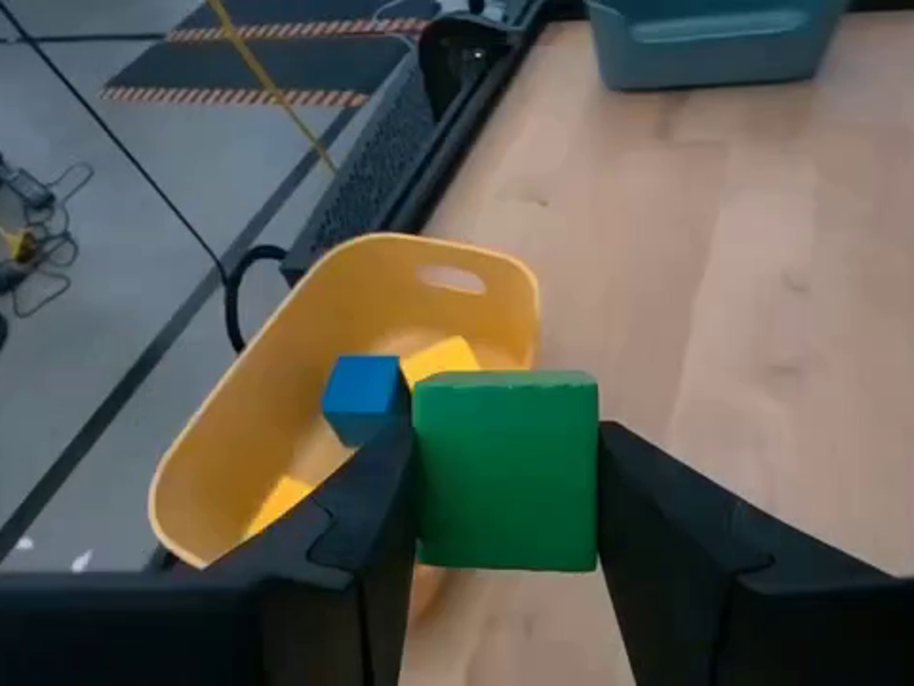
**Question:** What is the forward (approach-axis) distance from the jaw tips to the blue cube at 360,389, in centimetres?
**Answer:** 13.7

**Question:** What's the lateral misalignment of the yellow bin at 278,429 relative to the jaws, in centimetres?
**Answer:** 8.4 to the left

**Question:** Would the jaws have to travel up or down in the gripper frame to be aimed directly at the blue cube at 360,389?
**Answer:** down

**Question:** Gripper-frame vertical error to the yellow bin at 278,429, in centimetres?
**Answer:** 6.6 down

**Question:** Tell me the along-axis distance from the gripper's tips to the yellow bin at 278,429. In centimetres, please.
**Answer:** 13.8

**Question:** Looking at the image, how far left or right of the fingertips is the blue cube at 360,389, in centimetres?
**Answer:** 4.8 to the left

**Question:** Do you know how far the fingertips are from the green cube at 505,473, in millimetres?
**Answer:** 16

